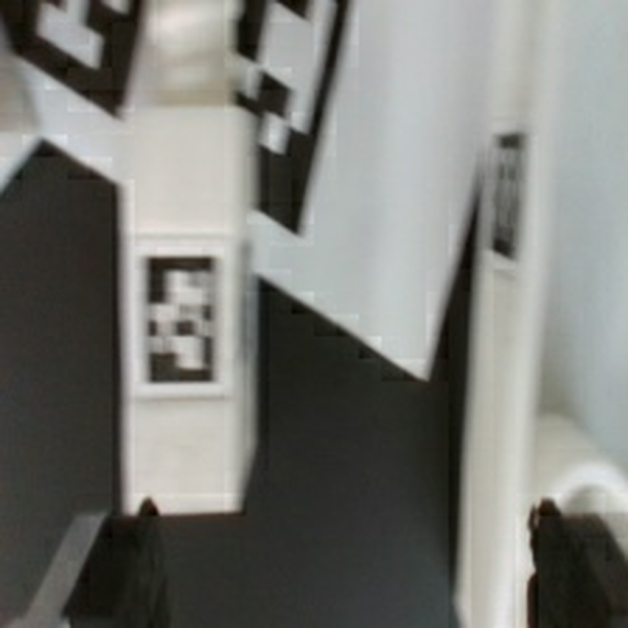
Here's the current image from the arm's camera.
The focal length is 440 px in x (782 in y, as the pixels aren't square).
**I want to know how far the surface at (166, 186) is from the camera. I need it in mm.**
The surface at (166, 186) sits about 116 millimeters away.

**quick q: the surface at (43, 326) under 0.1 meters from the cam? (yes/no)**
No

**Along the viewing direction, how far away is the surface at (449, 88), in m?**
Close to 0.141 meters.

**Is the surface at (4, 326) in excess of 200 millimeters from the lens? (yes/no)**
No

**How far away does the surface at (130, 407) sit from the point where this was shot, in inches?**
4.8 inches or so.

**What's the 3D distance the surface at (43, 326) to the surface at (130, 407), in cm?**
Looks like 5.1 centimeters.

